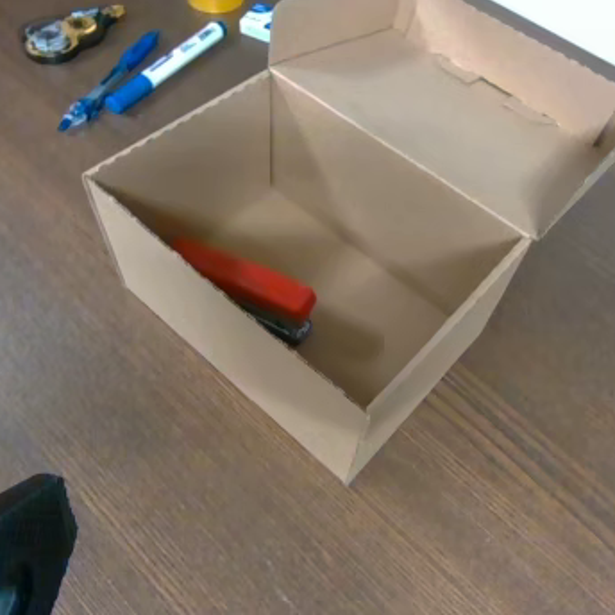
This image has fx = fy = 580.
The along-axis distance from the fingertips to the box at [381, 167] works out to 27.5 centimetres.
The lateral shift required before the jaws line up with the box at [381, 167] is 1.7 centimetres right.
